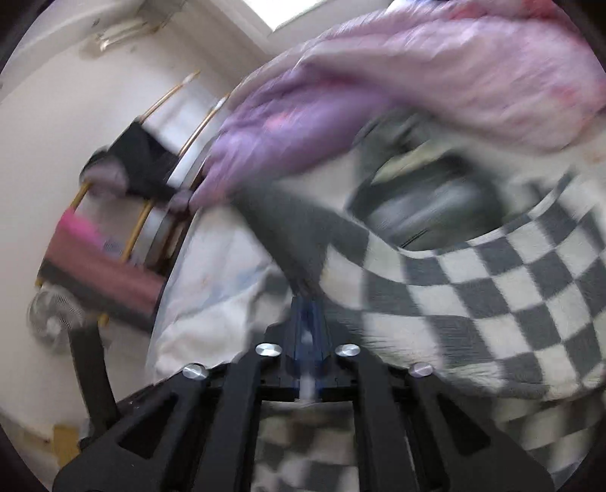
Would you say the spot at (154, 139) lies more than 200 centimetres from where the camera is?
No
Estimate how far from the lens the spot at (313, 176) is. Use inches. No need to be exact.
19 inches
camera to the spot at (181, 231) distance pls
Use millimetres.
1305 millimetres
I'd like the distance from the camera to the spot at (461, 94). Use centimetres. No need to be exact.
27 centimetres
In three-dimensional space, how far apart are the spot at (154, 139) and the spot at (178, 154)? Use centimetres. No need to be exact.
21 centimetres
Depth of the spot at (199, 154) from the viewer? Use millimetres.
1637 millimetres
